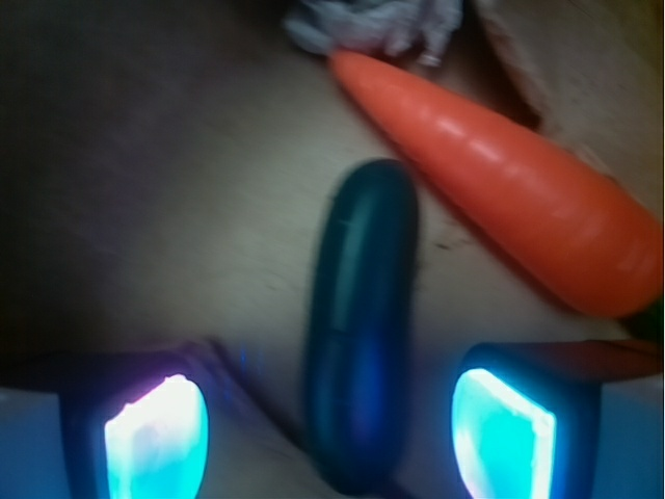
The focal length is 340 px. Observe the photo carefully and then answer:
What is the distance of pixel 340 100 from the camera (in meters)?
0.104

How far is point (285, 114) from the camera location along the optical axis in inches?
4.10

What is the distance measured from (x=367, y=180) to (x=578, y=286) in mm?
57

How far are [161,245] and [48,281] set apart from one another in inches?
1.19

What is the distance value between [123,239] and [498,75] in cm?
11.7

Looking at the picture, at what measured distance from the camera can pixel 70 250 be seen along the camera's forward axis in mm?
88

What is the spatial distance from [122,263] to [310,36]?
0.083 meters

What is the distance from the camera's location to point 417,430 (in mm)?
91

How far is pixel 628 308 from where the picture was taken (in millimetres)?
76

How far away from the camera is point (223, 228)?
10.0cm

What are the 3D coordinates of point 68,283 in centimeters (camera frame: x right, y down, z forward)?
(-6.7, 0.8, 8.8)

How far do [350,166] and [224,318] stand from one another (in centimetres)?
5.7

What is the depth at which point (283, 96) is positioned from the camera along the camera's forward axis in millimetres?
105

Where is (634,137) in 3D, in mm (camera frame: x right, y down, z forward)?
(89, -32, 86)

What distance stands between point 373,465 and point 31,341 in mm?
92

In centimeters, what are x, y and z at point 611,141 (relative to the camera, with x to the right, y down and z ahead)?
(8.2, -3.1, 8.7)

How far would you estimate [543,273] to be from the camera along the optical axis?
0.084 m

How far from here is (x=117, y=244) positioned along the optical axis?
9.3 cm
